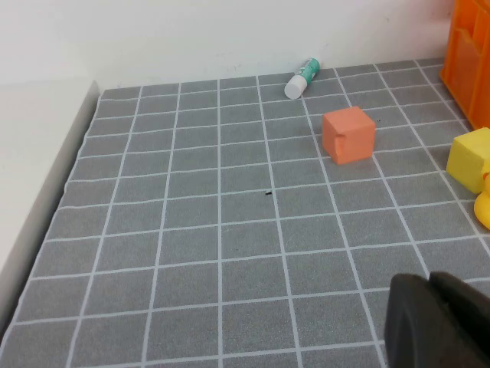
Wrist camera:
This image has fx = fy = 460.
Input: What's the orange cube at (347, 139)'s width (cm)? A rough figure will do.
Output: ~5 centimeters
